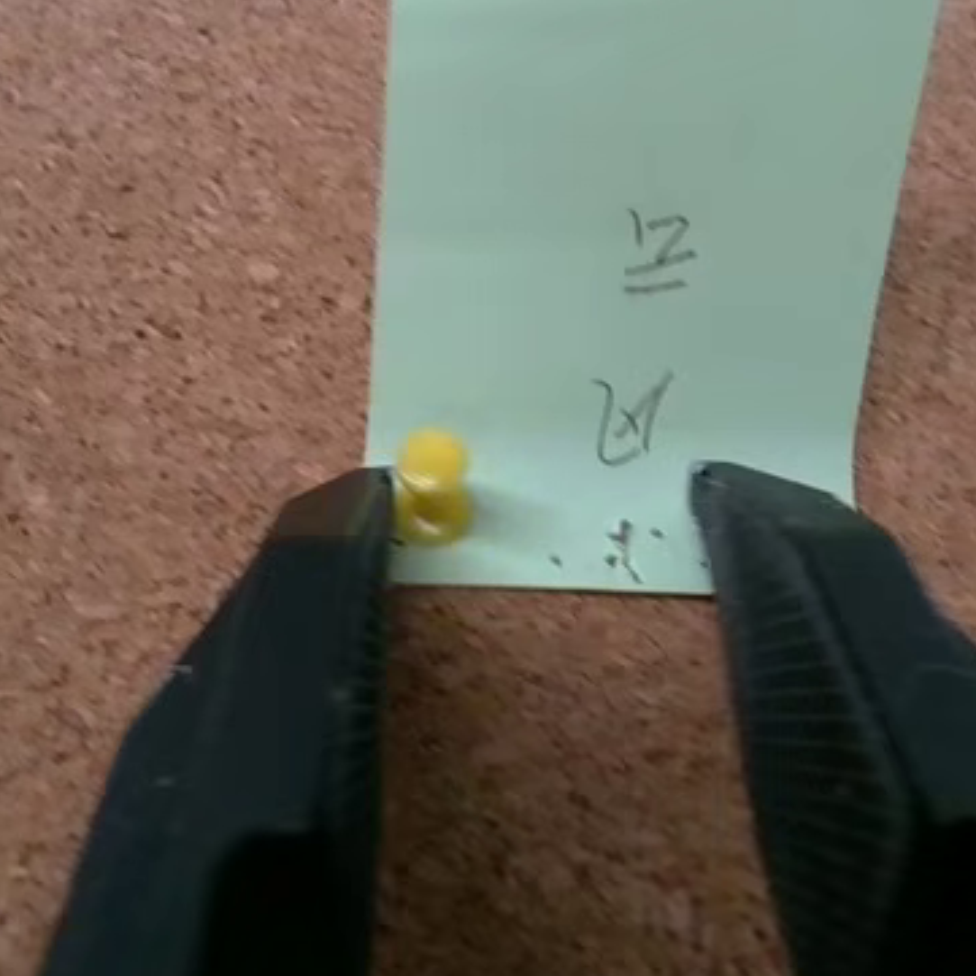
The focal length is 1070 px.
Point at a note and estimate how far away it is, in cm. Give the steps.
Position in the image: (655, 163)
Opposite edges: (381, 187), (894, 218)
Apparent size = sqrt((894 - 381)^2 + (218 - 187)^2) = 514 px
Physical size ≈ 4.8 cm
Depth = focal length * physical size / apparent size = 1070 * 4.8 / 514 = 10.0 cm
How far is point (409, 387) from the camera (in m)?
0.109
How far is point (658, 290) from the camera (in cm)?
10.0
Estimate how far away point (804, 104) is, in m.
0.095
